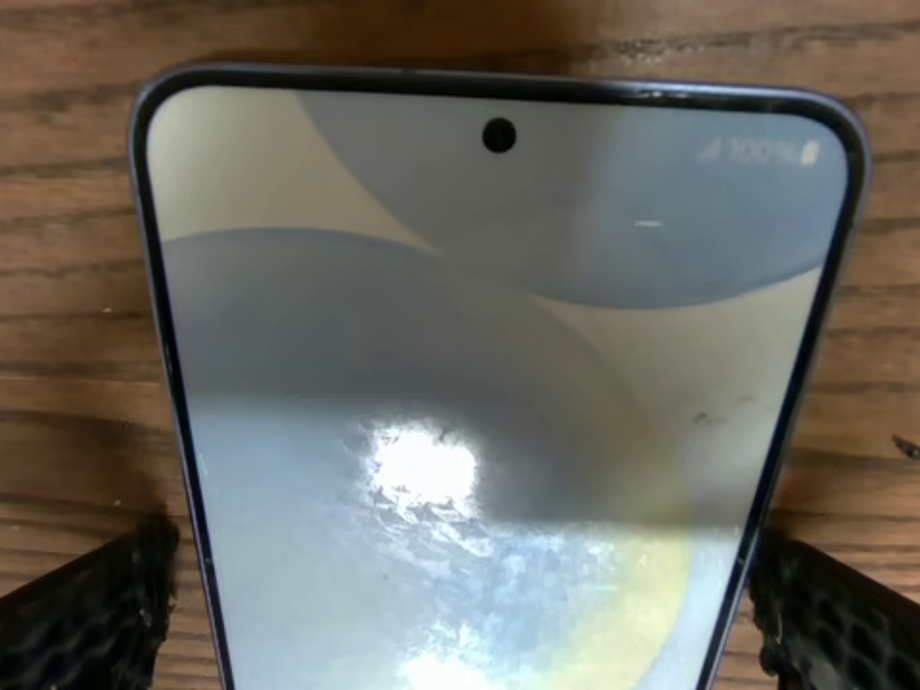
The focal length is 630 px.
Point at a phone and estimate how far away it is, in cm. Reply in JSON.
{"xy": [493, 269], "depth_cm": 6.8}
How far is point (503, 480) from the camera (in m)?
0.080
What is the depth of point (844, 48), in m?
0.066
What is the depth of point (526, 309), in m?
0.070
